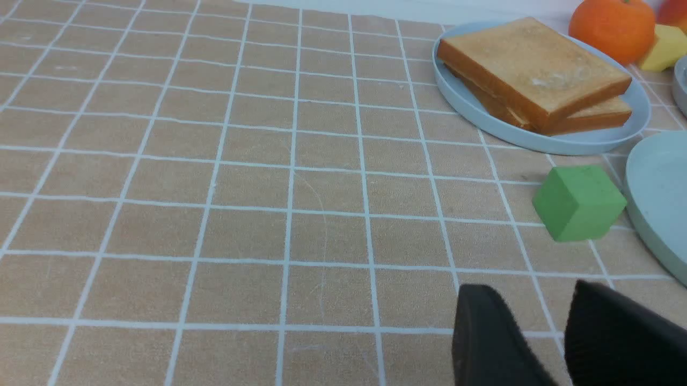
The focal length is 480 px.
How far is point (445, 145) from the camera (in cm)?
35.2
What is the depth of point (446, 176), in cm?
32.8
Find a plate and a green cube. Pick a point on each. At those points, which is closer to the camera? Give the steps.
Plate: at (590, 142), depth ≈ 35.3 cm
Green cube: at (578, 201), depth ≈ 28.0 cm
Comparison: 28.0 < 35.3
Closer: green cube
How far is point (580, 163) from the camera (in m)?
0.36
